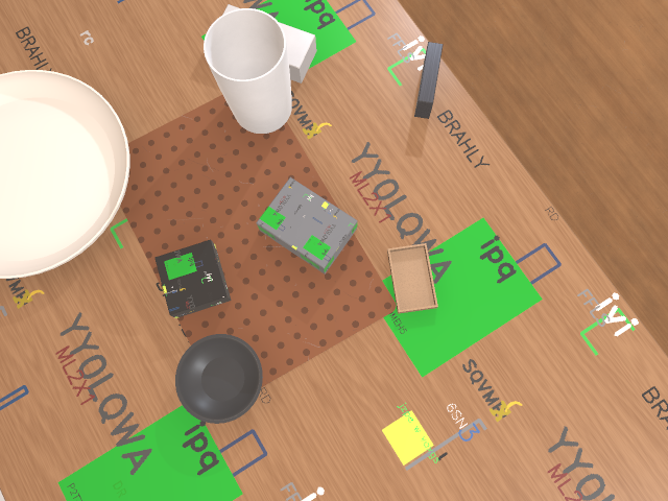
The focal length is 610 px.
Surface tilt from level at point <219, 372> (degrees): 0°
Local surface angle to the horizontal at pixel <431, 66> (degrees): 0°
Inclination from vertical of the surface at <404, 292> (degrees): 90°
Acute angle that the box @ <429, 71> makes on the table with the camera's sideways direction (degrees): 79°
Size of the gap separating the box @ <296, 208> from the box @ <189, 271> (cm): 4.9 cm
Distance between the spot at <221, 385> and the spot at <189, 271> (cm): 11.8 cm
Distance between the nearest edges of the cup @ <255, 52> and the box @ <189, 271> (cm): 13.2 cm
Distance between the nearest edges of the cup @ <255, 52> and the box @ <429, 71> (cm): 13.4 cm
